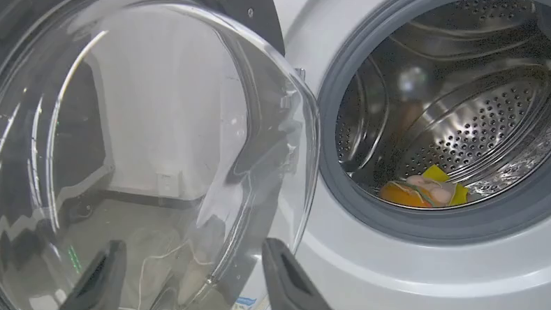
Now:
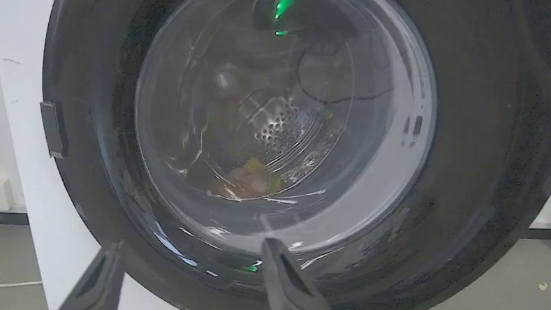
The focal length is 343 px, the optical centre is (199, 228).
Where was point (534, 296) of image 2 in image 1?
out of view
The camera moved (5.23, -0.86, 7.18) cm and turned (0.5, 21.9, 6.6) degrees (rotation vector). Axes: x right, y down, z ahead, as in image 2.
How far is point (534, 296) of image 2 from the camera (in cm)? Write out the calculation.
Same point in image 1: out of view, so can't triangulate
Depth ≈ 88.3 cm
